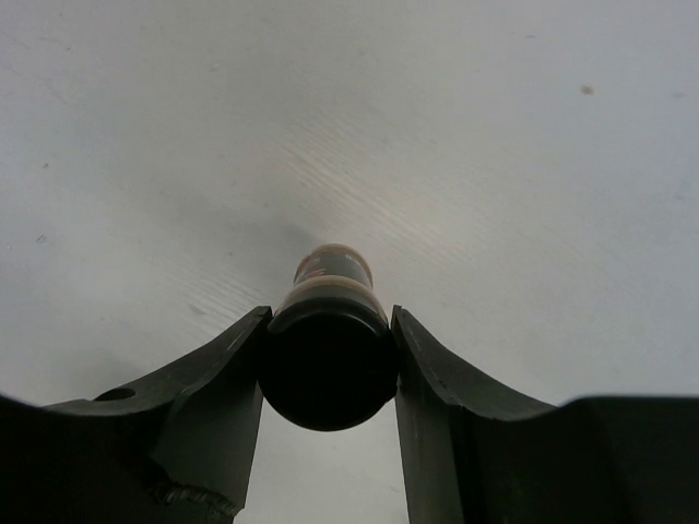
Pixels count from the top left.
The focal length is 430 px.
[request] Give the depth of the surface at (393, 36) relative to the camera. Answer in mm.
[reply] 269 mm.
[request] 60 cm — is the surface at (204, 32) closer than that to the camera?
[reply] Yes.
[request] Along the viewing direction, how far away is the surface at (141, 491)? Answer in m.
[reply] 0.061 m.
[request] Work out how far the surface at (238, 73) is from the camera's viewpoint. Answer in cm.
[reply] 25.9 cm.
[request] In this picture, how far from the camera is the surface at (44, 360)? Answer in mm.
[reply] 271 mm.
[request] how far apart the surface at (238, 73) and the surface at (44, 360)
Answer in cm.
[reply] 21.9 cm.
